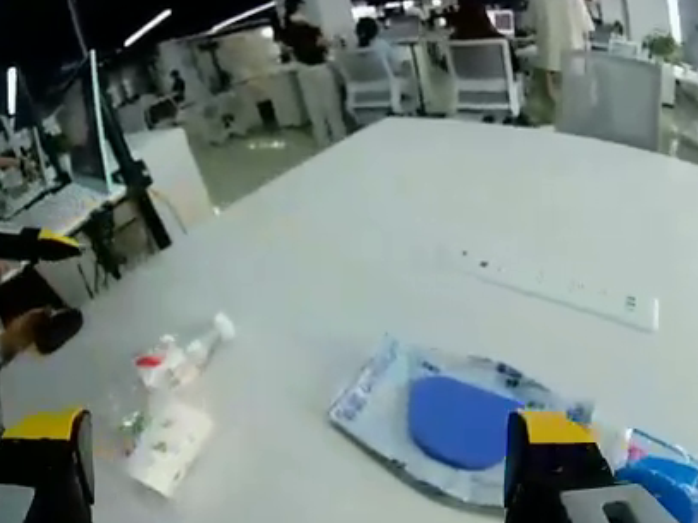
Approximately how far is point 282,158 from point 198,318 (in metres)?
3.06

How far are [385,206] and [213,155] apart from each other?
3871 millimetres

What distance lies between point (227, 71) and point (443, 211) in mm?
5159

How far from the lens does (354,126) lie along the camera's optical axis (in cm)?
344.9

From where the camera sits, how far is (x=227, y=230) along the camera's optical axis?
62.9 centimetres

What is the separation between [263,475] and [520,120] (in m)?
2.66

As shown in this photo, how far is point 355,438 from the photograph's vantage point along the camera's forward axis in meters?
0.27

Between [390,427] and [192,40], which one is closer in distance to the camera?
[390,427]

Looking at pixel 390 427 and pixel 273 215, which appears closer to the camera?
pixel 390 427

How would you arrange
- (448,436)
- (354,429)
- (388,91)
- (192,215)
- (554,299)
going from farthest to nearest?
(388,91) > (192,215) > (554,299) > (354,429) > (448,436)

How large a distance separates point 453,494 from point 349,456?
9.3 cm

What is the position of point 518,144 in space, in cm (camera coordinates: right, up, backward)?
(39.4, 25.7, -73.1)

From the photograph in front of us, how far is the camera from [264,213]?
65.6 centimetres

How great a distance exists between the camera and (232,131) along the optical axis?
444.7 centimetres

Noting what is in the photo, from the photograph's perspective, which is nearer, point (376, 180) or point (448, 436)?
point (448, 436)

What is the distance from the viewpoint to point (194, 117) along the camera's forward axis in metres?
4.19

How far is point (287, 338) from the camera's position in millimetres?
388

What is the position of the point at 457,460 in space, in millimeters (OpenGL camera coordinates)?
(86, -148, -236)

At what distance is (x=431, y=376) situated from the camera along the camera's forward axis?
30.5 centimetres

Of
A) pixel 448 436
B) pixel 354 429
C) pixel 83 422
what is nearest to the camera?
pixel 83 422

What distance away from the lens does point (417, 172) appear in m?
0.69

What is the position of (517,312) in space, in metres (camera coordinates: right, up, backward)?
(0.182, -0.055, -0.359)

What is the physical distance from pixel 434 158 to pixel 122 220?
2.57 m
